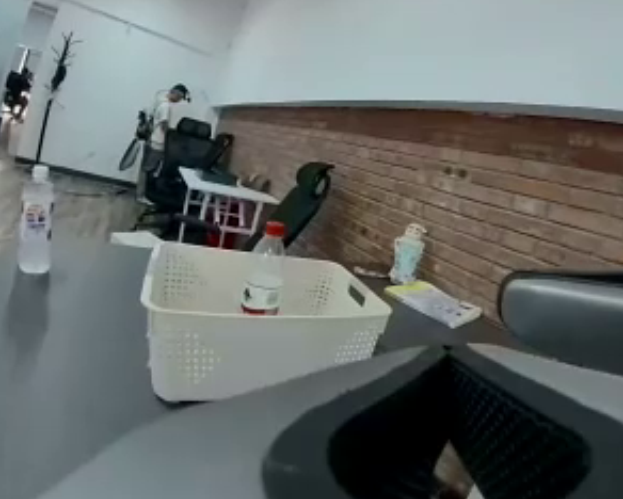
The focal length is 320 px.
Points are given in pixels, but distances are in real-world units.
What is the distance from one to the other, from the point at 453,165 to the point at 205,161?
9.675 ft

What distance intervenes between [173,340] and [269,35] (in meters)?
3.262

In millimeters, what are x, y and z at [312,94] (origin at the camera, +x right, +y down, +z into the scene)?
(-36, -903, 1830)

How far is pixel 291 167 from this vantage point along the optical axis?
2284mm

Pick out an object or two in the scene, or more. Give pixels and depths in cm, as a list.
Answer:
- red cap (274,229): 56.3 cm
- white perforated basket (216,348): 44.6 cm

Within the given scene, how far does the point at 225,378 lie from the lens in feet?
1.535

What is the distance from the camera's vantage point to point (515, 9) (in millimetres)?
704

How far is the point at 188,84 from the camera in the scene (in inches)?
178.36

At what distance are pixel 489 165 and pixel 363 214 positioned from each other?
0.689 meters

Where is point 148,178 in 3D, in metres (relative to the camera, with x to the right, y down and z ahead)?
(-1.543, -0.603, 3.077)

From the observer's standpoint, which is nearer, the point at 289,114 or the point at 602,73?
the point at 602,73

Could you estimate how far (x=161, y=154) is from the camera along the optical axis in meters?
3.685

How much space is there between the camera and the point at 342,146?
1.743 metres

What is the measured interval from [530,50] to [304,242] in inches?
62.32

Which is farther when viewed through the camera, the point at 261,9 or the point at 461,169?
the point at 261,9

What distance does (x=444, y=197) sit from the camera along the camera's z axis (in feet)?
3.626

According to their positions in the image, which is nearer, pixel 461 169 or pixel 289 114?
pixel 461 169

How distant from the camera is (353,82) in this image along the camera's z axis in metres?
1.471
